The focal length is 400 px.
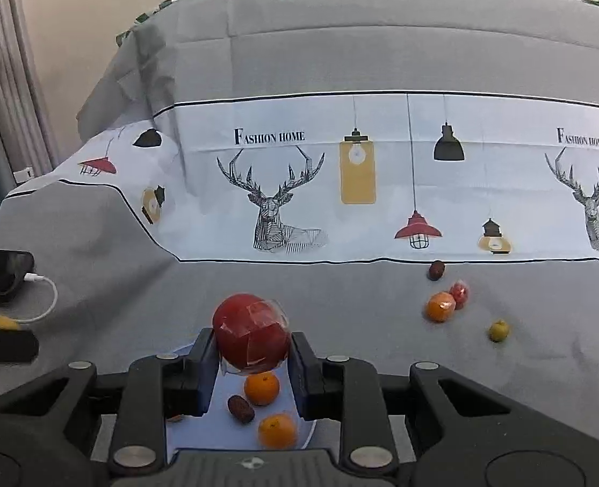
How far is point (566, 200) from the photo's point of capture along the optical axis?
25.02 inches

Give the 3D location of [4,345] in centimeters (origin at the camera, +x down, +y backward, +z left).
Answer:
(4.9, -14.9, 13.9)

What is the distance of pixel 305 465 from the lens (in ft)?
0.187

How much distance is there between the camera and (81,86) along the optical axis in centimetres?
91.9

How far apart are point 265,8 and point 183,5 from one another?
17.2 cm

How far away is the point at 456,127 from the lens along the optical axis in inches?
26.30

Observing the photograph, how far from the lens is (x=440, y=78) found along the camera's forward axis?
659 millimetres

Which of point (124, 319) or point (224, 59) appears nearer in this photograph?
point (124, 319)

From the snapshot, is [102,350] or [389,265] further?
[389,265]

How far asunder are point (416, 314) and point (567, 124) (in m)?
0.503

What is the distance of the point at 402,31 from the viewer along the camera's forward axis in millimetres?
649

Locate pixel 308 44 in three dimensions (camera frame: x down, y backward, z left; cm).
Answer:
(-36.2, -67.1, -2.3)

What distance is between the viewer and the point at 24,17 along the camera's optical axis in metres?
0.801

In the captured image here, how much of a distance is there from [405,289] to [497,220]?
24.2 centimetres

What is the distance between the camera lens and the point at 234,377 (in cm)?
43.9

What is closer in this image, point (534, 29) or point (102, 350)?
point (102, 350)

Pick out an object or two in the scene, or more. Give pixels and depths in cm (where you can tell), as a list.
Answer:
- red wrapped fruit (251,332): 13.3 cm
- printed white sheet band (419,177)
- dark date (240,409): 38.6 cm

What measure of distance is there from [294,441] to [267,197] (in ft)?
1.517
